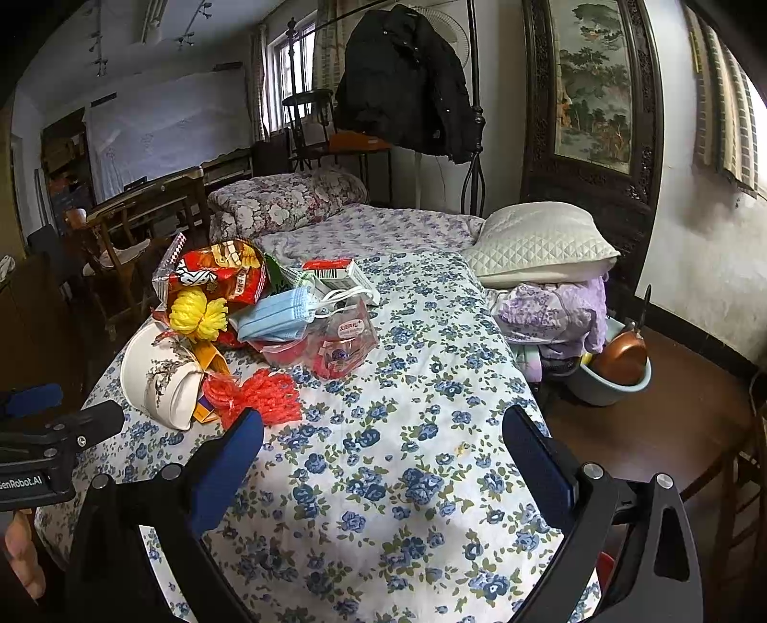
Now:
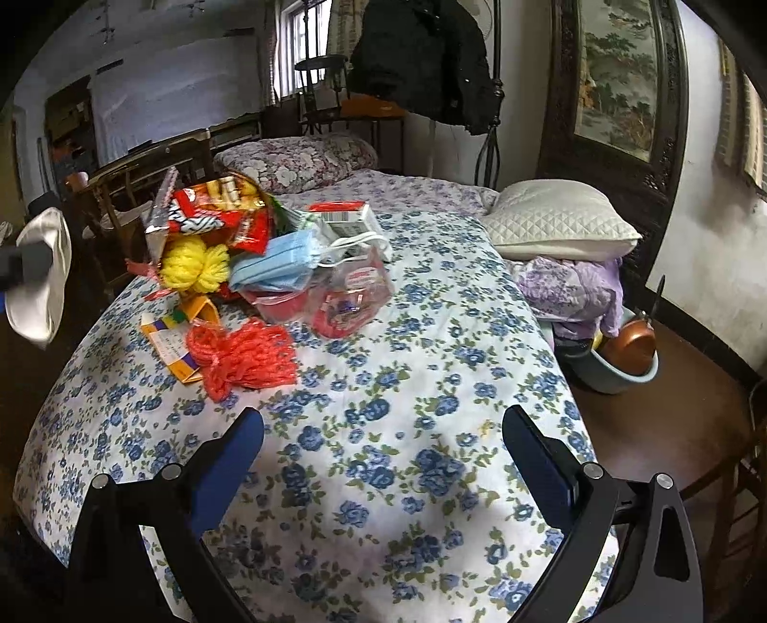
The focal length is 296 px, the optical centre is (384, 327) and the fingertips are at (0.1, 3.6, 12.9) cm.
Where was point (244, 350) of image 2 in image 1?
[257, 399]
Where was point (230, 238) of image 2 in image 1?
[228, 291]
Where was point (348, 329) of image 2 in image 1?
[343, 371]
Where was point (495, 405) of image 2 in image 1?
[469, 429]
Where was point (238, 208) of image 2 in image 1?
[238, 266]
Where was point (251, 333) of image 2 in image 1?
[262, 383]
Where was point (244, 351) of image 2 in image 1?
[257, 399]
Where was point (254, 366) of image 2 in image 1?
[266, 411]
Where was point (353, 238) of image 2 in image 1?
[343, 293]
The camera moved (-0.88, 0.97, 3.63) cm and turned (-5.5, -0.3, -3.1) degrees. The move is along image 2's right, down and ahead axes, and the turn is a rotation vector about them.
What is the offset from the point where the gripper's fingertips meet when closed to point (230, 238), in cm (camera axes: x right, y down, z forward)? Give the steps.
In image 1: (228, 291)
Lens distortion: too large to triangulate
Estimated depth ≈ 17.3 cm
Right of the camera ≈ -10.3 cm
Down from the camera ≈ -6.0 cm
From the fingertips = (right, down, depth) - fingertips = (-10.3, -6.0, 17.3) - (0.1, 3.6, 12.9) = (-10.4, -9.6, 4.4) cm
Would closing now pinch that exact spot? no
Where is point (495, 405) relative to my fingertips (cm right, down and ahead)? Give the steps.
In image 1: (469, 429)
Lens distortion: small
With the camera's turn undone = (469, 429) rotated by (5.5, 0.3, 3.1) degrees = (464, 403)
Shift in x = 464 - 495 = -31 px
Pixels from centre = 464 - 384 = 80 px
Depth = (focal length · move right - pixels from centre · move ahead) / shift = (296 · (-0.88) - 80 · 3.63) / (-31) = (-260.48 - 290.4) / (-31) = -550.88 / (-31) = 17.8 cm
Right of the camera ≈ 7.2 cm
Down from the camera ≈ 5.0 cm
From the fingertips = (right, down, depth) - fingertips = (7.2, 5.0, 17.8) - (0.1, 3.6, 12.9) = (7.1, 1.4, 4.9) cm
Would closing now pinch that exact spot? no
